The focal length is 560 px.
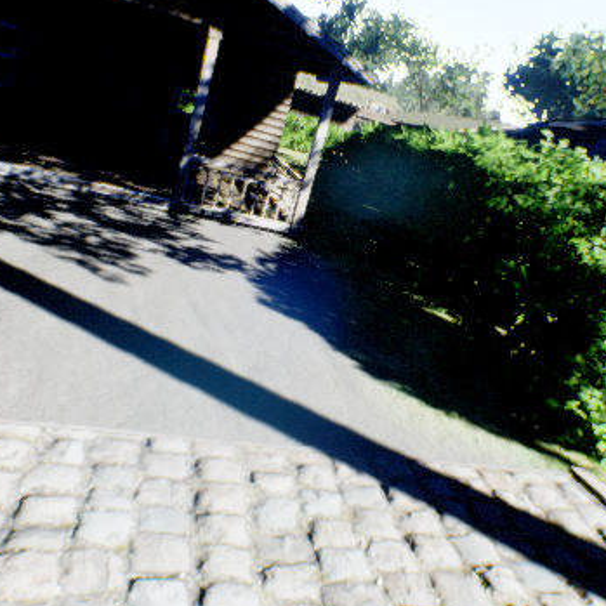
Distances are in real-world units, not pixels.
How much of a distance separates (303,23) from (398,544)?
909cm

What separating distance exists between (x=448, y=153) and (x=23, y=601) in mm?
8631

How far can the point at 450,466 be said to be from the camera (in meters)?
5.03

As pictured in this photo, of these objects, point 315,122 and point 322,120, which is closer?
point 322,120

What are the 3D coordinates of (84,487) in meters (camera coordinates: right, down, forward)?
(-1.34, 1.10, 3.68)

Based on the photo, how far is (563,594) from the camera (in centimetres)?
381

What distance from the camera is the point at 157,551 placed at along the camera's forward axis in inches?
132

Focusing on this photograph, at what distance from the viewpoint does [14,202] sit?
8953mm

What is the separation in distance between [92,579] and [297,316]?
4.70 m

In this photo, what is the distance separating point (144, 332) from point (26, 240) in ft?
9.19

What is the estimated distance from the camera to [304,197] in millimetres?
11669

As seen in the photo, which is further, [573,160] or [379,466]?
[573,160]

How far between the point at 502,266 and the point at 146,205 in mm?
7263

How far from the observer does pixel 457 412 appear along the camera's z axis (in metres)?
6.07

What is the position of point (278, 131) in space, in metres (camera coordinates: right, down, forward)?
(-0.68, -5.10, 15.86)

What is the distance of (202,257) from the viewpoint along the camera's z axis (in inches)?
347

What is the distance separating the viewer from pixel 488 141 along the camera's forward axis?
7400 millimetres

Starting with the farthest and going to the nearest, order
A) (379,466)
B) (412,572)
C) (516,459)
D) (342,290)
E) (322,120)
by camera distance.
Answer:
(322,120)
(342,290)
(516,459)
(379,466)
(412,572)

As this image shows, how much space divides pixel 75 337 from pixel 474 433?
158 inches

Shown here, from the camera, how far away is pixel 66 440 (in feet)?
13.4

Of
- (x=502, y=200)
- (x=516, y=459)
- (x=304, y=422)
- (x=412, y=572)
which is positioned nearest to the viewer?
(x=412, y=572)

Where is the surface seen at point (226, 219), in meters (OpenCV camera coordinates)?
(-1.57, -1.80, 11.60)

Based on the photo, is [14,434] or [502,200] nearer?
[14,434]
